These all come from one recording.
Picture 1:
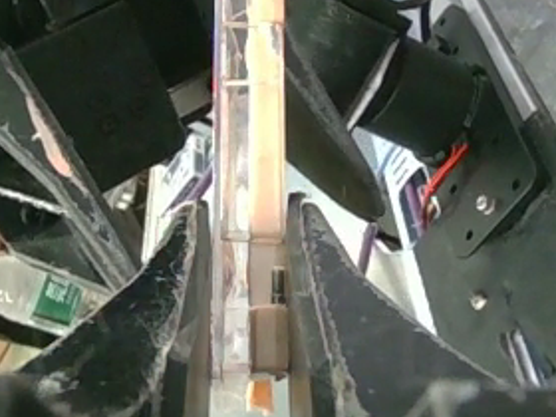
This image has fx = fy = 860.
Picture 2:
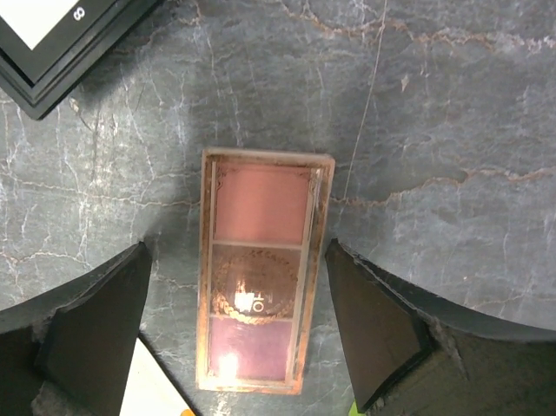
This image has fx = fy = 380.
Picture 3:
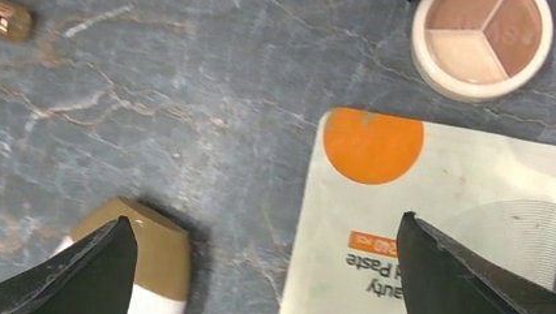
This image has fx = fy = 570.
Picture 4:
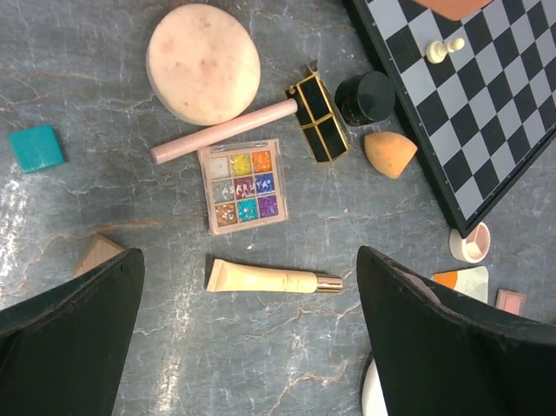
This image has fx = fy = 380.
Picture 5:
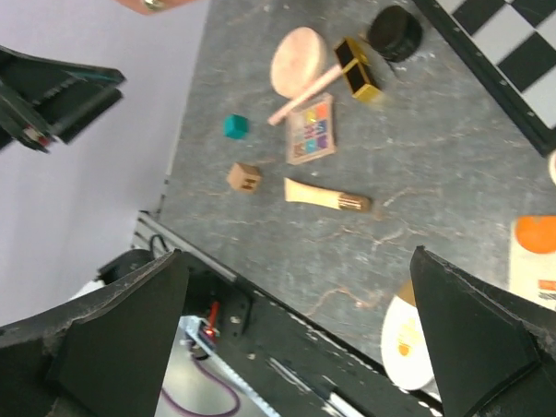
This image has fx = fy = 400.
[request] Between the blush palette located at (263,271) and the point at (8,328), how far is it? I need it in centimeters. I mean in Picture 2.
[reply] 10.1
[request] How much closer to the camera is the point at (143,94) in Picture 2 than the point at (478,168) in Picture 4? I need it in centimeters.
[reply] 29.9
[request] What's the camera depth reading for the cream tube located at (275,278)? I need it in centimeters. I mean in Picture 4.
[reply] 31.8
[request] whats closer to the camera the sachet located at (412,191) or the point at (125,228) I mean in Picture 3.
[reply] point at (125,228)
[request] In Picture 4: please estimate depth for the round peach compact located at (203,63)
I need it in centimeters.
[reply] 28.1
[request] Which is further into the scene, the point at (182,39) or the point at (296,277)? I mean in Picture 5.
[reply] point at (182,39)
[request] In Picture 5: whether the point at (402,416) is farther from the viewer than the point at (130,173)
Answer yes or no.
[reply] No
